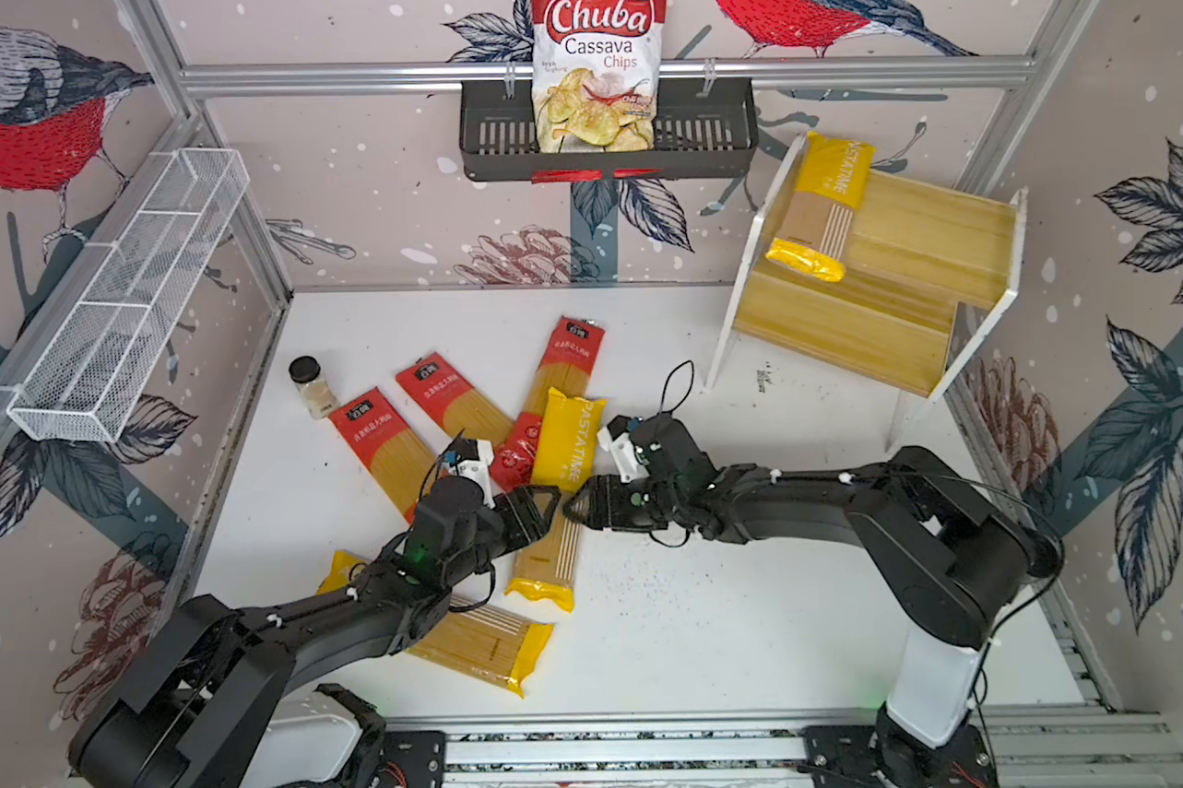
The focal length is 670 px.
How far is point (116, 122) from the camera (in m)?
0.854
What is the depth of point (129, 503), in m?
0.862
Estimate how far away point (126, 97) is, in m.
0.872
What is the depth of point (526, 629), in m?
0.828
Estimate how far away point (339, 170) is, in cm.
109.4
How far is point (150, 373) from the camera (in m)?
0.722
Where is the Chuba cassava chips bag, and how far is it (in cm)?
(595, 71), 87.8 cm
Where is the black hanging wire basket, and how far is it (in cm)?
(705, 128), 96.2 cm
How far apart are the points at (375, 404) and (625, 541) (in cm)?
43.9
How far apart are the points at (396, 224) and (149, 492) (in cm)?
56.2
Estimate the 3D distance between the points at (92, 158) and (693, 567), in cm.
91.5
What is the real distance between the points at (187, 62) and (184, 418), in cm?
50.9
